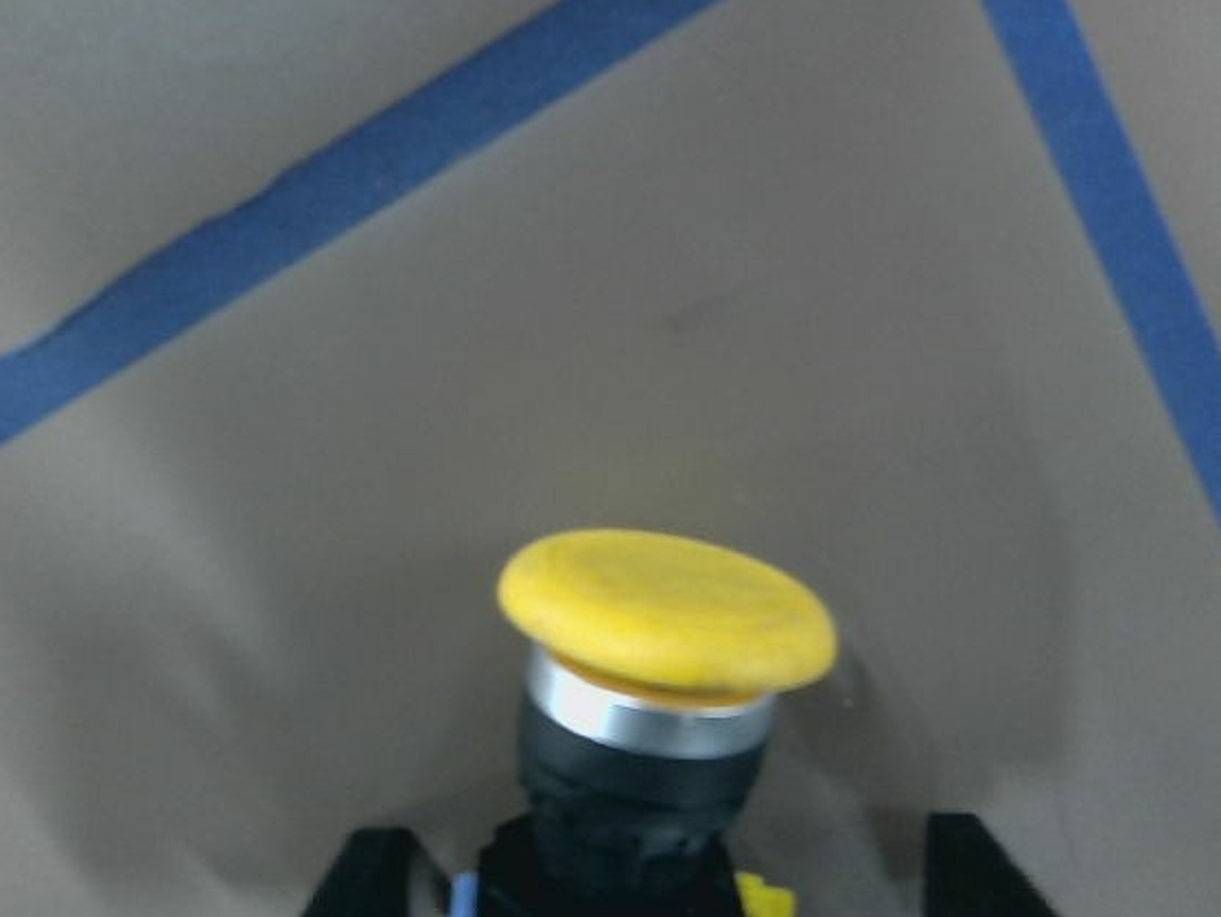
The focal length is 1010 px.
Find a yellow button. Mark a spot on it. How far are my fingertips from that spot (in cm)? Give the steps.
Where the fingertips would meet: at (658, 856), depth ≈ 16.0 cm
Yellow button: at (653, 609), depth ≈ 10.6 cm
Ahead = object depth - fingertip depth = 10.6 - 16.0 = -5.4 cm
Right of the fingertips ≈ -0.5 cm
Down from the fingertips ≈ -4.5 cm
Total distance = sqrt(ahead^2 + right^2 + down^2) = sqrt((-5.4)^2 + (-0.5)^2 + (-4.5)^2) = 7.0 cm
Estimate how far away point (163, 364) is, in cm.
12.9
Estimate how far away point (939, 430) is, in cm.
13.7
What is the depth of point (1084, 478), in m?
0.14
